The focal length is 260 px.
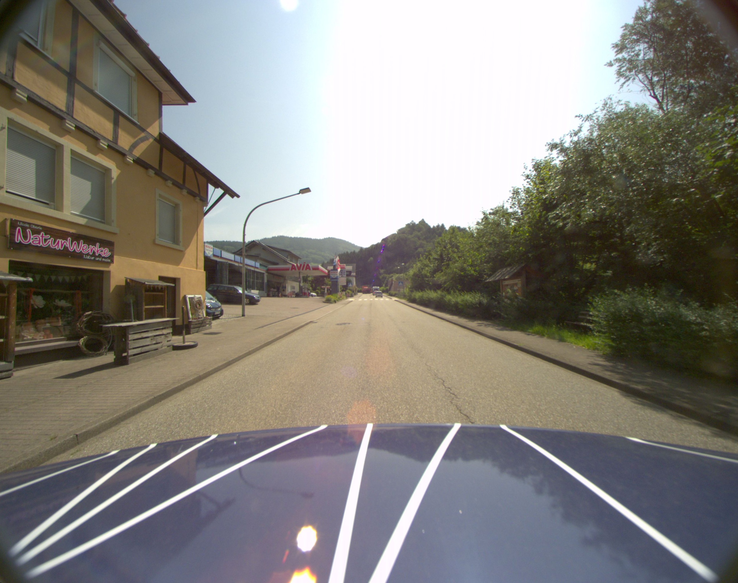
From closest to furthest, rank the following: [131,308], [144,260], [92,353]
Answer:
[92,353], [131,308], [144,260]

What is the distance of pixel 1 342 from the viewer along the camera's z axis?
15.0 feet

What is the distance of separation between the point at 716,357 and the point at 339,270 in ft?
133

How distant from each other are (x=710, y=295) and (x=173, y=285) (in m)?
17.0

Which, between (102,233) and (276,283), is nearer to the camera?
(102,233)

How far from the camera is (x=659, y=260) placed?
7040mm

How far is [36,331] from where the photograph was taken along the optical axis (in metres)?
5.68

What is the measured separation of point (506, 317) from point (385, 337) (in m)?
5.68

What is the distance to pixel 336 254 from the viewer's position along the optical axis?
40.3 meters

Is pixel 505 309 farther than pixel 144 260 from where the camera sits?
Yes

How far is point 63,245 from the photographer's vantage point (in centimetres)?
575

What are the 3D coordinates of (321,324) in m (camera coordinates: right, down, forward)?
(-2.61, 1.60, 13.87)

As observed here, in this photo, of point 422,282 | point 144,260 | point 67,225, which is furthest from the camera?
point 422,282

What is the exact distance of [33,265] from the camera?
533 centimetres

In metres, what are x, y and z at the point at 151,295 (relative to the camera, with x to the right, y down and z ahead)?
(-6.76, 0.05, 8.01)

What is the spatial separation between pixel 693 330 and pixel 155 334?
10.7m

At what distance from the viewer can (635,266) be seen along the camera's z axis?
340 inches

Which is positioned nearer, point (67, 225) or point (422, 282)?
point (67, 225)

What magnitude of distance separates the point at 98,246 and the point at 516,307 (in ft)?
44.1

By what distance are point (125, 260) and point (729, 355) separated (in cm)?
1297

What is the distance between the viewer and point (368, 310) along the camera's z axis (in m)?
22.7

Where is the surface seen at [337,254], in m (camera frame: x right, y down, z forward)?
(-5.19, -6.23, 40.39)

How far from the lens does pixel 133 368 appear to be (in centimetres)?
551
